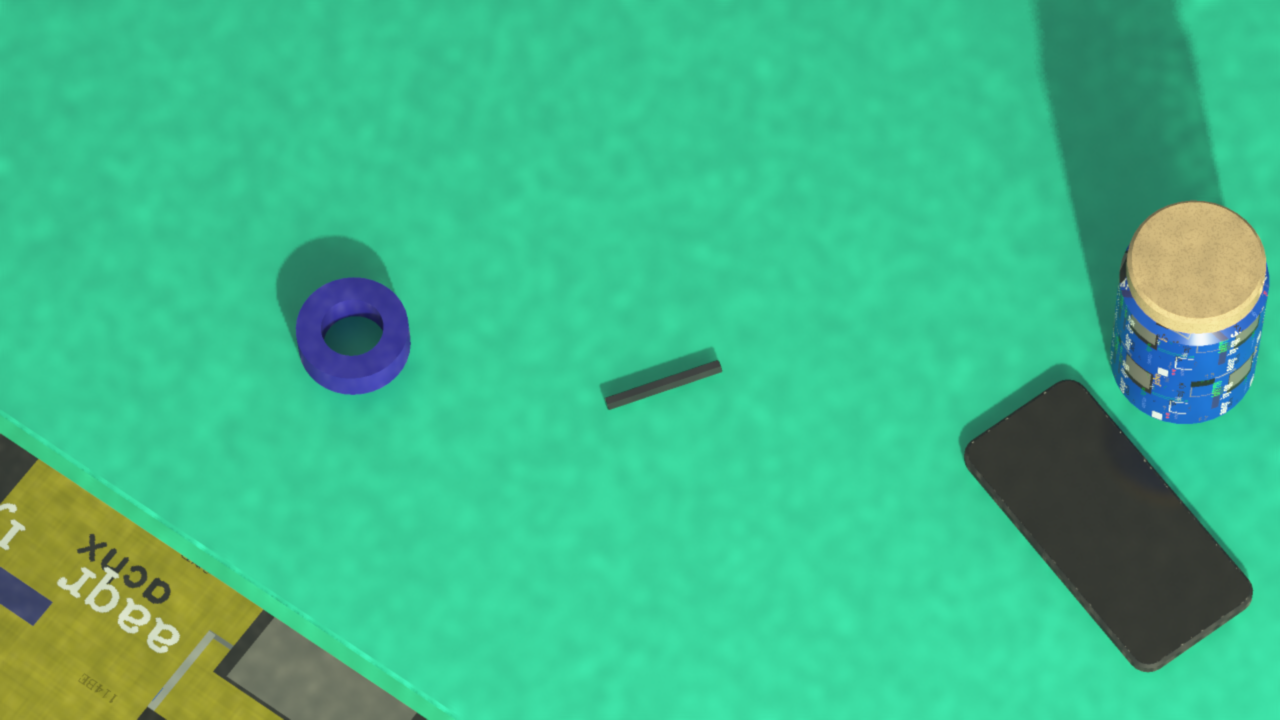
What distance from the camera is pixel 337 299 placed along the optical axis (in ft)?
9.841

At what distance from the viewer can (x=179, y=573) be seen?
3860 millimetres

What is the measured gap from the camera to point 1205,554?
9.642 feet

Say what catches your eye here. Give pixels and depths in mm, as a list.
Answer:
- phone (1108, 525): 2947 mm
- jar (1189, 312): 2878 mm

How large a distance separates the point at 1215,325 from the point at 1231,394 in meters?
0.086

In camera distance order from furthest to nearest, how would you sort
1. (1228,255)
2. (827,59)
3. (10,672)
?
(10,672) > (827,59) > (1228,255)

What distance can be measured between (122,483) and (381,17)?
0.297 metres

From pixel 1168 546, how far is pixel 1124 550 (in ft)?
0.073

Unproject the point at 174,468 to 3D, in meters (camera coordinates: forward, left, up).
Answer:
(2.981, 0.236, -0.055)

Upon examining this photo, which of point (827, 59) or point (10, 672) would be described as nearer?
point (827, 59)

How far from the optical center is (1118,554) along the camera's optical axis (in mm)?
2940

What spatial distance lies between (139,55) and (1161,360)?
22.51 inches

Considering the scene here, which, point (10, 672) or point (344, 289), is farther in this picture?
point (10, 672)

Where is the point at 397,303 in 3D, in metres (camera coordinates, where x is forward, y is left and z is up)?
(2.998, 0.124, 0.029)

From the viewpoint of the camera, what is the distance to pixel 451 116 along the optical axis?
10.061ft

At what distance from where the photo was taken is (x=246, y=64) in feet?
10.114

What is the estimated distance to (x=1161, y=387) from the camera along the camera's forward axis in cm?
294.2

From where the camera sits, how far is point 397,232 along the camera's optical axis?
303.7 centimetres
